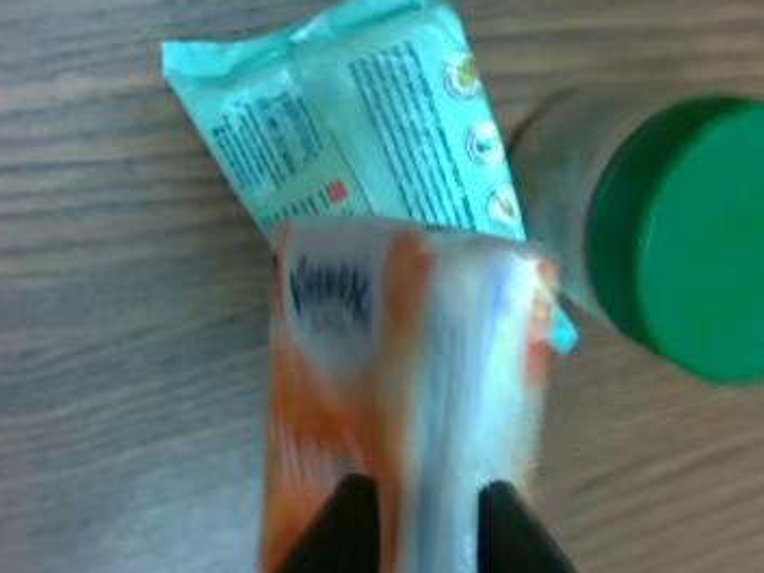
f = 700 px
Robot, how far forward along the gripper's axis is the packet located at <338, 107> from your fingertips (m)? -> 0.105 m.
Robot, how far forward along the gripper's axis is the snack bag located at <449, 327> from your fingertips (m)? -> 0.005 m.
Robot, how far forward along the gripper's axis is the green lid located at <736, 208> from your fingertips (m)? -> 0.070 m.
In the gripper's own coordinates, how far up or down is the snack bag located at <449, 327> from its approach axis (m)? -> Shift 0.026 m up.
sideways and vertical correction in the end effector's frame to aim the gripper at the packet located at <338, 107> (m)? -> It's 0.025 m left and 0.032 m up in the gripper's frame.
